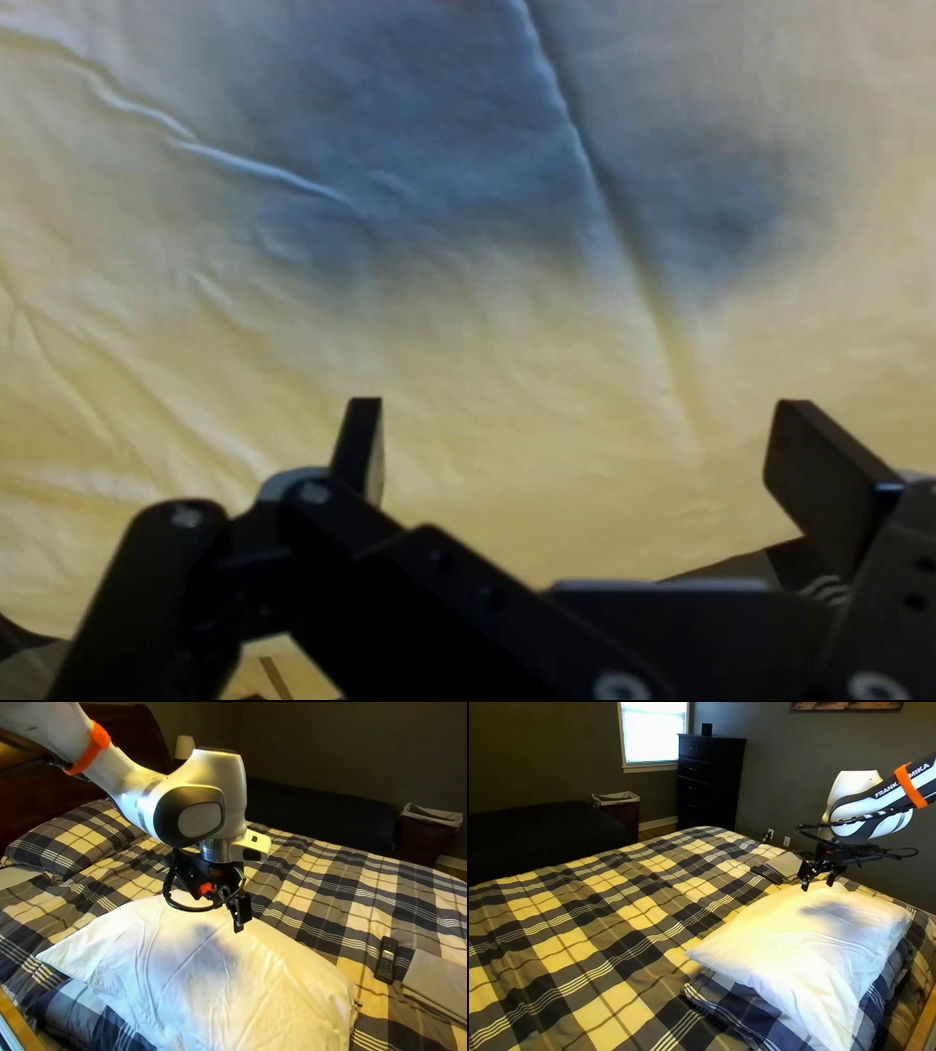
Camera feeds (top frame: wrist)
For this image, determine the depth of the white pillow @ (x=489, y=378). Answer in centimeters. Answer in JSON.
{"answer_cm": 25.3}
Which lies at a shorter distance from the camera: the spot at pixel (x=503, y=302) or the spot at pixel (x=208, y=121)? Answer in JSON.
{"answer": "spot at pixel (x=208, y=121)"}
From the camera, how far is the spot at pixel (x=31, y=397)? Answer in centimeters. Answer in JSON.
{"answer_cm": 24.4}
